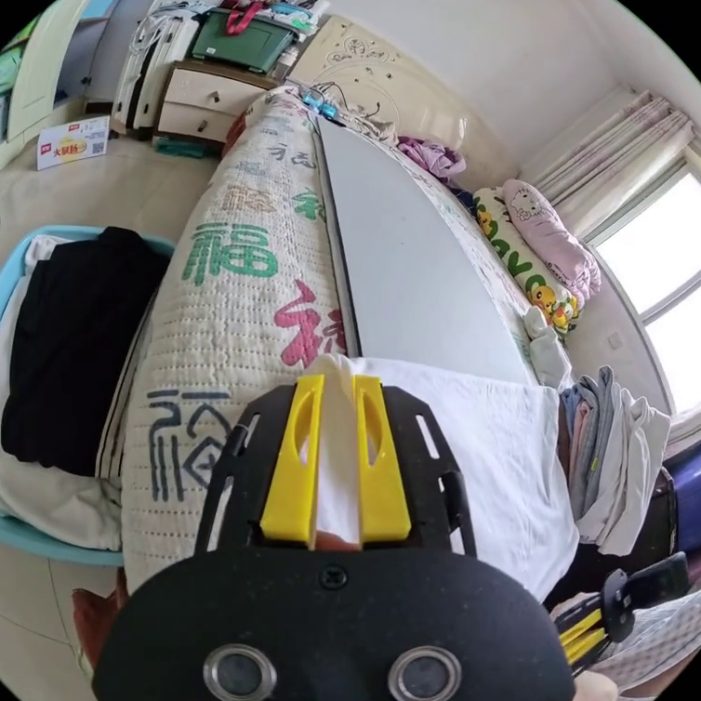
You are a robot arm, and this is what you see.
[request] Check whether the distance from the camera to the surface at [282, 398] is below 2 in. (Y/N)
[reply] N.
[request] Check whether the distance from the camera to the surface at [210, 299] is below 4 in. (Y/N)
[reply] N.
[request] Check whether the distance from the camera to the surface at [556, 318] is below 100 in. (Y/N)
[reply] Y.
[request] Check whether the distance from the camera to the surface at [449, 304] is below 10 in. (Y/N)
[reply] N.
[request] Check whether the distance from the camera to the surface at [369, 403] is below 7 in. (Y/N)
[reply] Y.
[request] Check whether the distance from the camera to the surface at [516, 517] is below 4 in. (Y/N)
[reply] N.
